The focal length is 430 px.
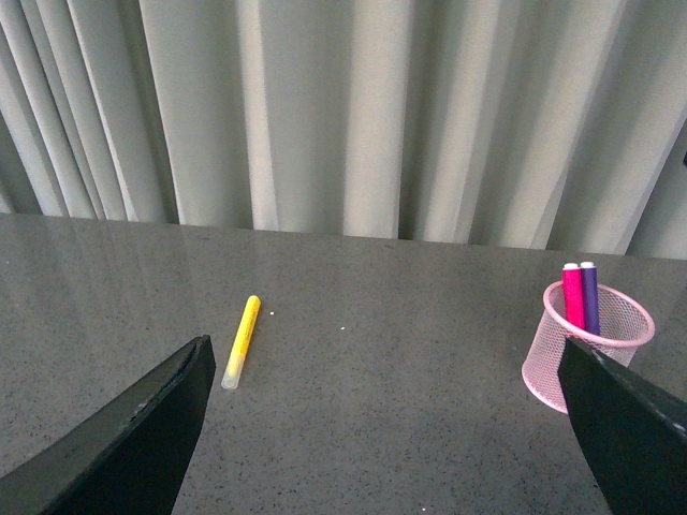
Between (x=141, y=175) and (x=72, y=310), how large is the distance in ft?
0.830

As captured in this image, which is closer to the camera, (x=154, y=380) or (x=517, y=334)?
(x=154, y=380)

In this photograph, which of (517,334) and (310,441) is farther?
(517,334)

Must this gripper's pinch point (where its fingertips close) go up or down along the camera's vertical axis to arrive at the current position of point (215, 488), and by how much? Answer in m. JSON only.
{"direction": "down", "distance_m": 0.149}

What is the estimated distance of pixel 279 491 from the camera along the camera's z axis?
12.67 inches

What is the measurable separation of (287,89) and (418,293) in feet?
1.055

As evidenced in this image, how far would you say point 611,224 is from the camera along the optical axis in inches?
25.30

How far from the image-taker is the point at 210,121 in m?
0.619

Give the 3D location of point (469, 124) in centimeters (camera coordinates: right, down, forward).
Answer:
(16.8, -18.5, 56.9)

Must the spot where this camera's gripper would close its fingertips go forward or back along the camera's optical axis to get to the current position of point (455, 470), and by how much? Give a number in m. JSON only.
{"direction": "forward", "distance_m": 0.242}

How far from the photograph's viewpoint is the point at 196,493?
0.319 metres

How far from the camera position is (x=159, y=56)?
21.24 inches

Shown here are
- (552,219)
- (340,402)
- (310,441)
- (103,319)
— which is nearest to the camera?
(310,441)

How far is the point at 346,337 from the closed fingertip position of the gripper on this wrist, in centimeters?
37.9

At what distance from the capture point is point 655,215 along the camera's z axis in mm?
656

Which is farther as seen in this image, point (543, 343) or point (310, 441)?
point (543, 343)

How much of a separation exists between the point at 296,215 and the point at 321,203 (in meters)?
0.044

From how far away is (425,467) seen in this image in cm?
34.4

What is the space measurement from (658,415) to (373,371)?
1.219ft

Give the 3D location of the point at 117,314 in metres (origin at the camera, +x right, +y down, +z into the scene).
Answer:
(-0.264, 0.059, 0.497)

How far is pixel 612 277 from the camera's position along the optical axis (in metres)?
0.618

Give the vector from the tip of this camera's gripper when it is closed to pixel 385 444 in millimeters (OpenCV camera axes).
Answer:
(27, 131, 259)

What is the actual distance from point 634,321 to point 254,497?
35.9 centimetres

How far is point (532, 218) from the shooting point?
0.647 metres

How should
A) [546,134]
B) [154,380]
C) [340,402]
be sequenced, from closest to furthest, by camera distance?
1. [154,380]
2. [340,402]
3. [546,134]

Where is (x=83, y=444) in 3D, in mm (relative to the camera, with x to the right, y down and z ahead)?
(-40, 28, 65)

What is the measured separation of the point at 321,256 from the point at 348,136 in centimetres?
17.7
